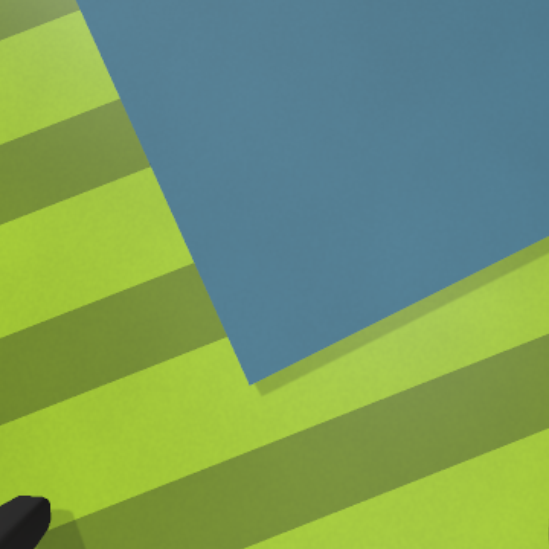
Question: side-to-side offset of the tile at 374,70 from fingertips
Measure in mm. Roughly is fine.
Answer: Right 11 mm

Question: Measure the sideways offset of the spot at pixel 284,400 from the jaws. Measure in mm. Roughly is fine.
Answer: Left 3 mm

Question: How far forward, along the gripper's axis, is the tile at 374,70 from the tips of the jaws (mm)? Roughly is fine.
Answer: 19 mm

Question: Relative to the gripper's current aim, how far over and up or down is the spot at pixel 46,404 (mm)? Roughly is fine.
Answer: Left 42 mm; up 15 mm

